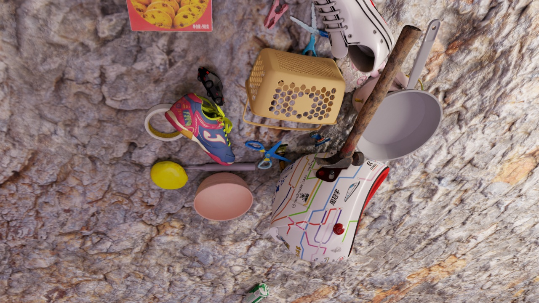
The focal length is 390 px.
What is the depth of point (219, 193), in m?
0.973
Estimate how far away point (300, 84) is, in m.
0.734
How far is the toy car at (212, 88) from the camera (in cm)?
80.2
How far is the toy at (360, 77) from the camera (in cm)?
82.7
